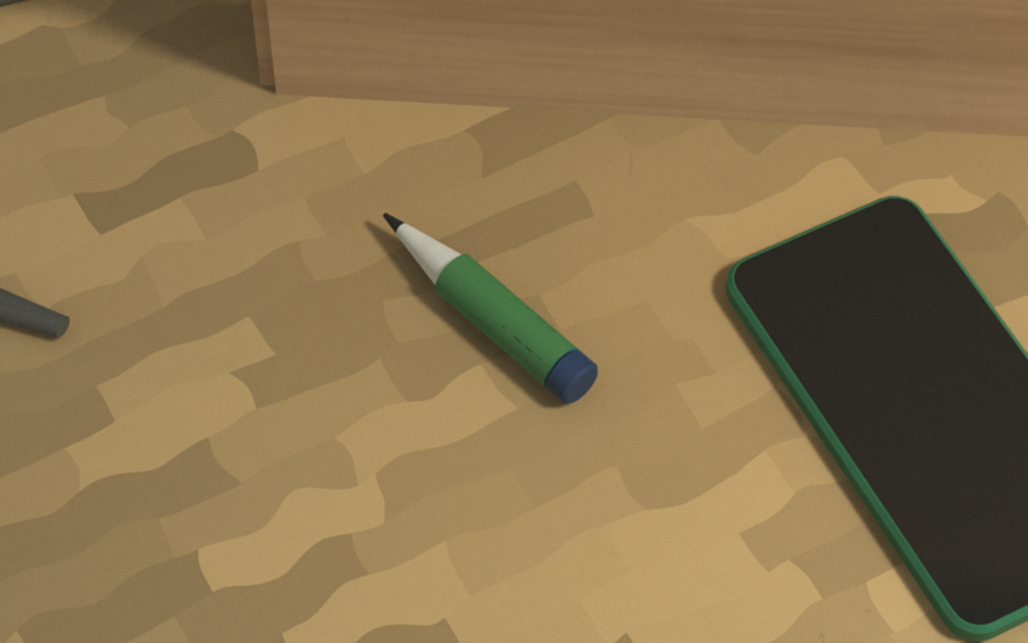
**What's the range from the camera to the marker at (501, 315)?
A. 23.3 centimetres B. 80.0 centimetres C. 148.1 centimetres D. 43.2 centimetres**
B

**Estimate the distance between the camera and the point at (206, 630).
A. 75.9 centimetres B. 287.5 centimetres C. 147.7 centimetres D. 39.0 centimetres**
A

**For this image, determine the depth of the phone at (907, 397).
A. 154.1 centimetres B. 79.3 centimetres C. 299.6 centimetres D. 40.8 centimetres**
B

